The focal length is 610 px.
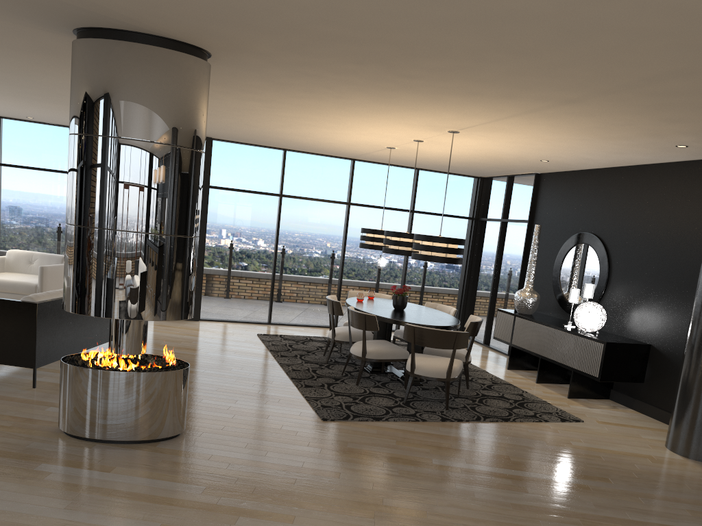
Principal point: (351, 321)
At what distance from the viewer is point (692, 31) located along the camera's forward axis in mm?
2795

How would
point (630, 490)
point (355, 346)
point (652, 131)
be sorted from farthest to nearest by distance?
point (355, 346) → point (652, 131) → point (630, 490)

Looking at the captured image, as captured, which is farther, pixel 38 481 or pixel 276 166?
pixel 276 166

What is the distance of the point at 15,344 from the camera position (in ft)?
17.1

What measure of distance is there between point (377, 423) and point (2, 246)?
24.1ft

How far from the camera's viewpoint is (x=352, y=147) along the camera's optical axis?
823 centimetres

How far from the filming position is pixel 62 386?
4.25 metres

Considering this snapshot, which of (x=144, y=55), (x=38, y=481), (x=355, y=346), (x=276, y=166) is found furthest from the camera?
(x=276, y=166)

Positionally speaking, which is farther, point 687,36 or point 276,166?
point 276,166

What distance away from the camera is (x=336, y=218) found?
9.69m

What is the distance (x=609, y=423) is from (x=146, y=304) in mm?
4628

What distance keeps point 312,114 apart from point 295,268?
12.6 ft

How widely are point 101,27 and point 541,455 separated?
4.46 m

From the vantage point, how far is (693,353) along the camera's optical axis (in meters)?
5.28

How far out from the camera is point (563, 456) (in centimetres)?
500

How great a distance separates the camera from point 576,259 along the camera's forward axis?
7.87m

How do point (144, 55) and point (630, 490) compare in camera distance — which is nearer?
point (144, 55)

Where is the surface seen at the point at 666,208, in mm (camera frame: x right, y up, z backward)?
(3405, 1213, -6527)

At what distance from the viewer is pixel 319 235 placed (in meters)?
9.66

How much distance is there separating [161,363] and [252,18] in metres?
2.41

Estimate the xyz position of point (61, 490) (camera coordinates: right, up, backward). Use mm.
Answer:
(-1673, -978, -3495)

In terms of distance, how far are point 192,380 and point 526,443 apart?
10.6 feet

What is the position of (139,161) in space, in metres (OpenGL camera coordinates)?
(-1.38, 1.04, -3.94)
